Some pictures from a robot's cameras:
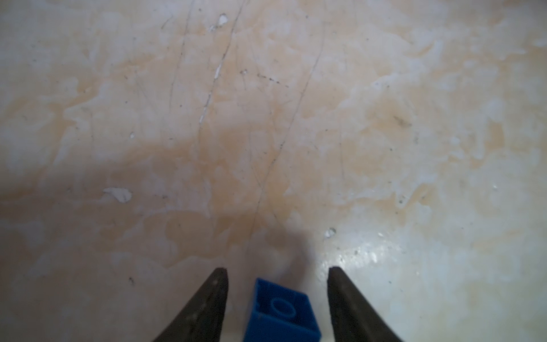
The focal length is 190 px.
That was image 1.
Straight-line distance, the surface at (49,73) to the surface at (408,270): 9.7 inches.
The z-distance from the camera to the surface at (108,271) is 4.3 inches.
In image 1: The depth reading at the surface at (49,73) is 4.6 inches.
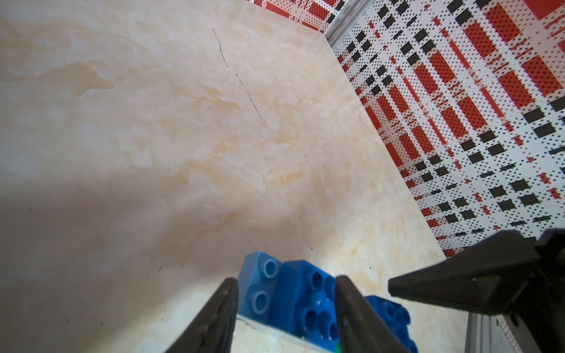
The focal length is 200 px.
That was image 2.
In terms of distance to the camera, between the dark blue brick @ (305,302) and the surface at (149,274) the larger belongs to the surface at (149,274).
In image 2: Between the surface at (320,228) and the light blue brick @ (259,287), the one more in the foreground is the light blue brick @ (259,287).
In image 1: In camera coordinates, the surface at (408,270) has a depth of 4.6 inches.
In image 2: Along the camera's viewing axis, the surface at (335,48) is 23.7 inches out.
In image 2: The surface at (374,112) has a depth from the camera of 22.3 inches.
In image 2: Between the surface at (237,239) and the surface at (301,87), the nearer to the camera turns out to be the surface at (237,239).
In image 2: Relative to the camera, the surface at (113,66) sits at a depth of 7.3 inches.
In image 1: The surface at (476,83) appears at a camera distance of 5.1 inches.
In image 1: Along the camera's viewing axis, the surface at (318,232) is 4.6 inches out.
